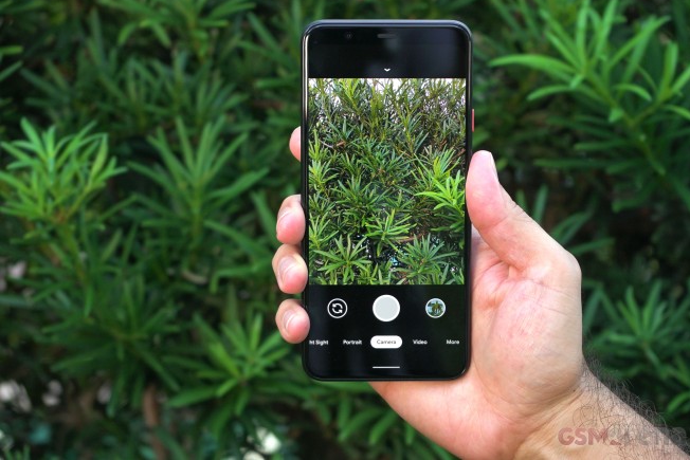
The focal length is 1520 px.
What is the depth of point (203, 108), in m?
0.811
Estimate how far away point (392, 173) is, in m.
0.670
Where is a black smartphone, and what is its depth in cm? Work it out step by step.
Pixel: (387, 198)
Opposite edges: (387, 20), (387, 379)
Span in the image = 379 - 20 = 359 px
Actual span ≈ 15.9 cm
Depth = focal length · actual span / span in the image = 1520 · 15.9 / 359 = 67.3 cm
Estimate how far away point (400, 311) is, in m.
0.678
